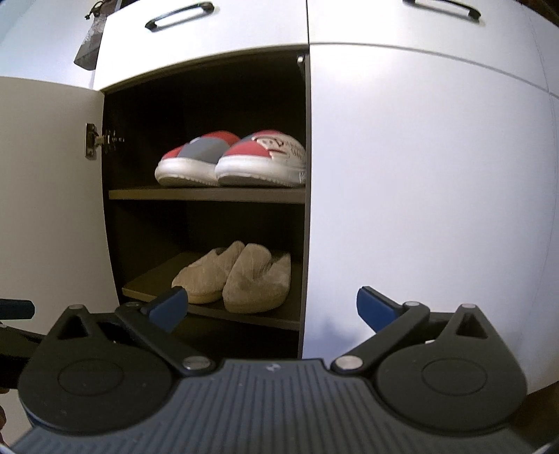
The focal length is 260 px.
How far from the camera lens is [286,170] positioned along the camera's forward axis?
0.38 m

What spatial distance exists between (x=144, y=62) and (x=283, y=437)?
1.587 feet

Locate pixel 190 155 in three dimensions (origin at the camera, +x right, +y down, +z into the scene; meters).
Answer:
(-0.131, -0.108, 0.386)

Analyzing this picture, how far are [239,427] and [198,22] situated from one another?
464 millimetres

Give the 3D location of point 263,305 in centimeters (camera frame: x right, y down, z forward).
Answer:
(-1.9, 13.2, 41.7)

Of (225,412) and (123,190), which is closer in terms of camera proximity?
(225,412)

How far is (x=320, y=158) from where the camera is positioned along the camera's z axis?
0.31 m

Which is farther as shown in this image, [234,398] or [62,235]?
[62,235]

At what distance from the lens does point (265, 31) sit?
300 mm

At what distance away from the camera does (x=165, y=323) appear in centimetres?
9.3

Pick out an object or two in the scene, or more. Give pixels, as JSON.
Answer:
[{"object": "shut white door", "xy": [437, 210]}]

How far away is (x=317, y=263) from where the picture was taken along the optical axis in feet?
1.09

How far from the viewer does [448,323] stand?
0.222ft

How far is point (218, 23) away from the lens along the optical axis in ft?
1.01

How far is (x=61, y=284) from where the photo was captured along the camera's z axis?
0.30m

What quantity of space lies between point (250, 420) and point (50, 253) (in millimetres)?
413

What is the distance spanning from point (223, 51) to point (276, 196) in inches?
9.03

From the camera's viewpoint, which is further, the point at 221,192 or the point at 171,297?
the point at 221,192
